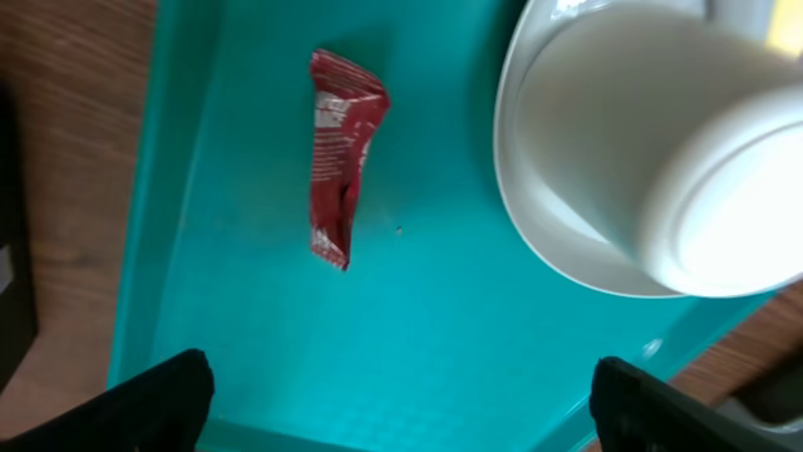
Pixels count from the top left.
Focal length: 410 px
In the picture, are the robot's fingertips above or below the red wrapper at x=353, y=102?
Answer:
Below
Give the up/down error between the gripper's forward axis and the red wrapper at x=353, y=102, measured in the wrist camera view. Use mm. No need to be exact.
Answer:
49 up
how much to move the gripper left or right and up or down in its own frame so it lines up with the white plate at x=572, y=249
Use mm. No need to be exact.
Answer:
81 right and 22 down
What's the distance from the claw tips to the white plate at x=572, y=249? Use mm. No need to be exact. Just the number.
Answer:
129
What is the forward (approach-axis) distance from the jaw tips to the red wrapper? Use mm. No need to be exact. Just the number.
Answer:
76
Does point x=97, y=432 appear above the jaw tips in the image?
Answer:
No
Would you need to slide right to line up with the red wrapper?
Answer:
No
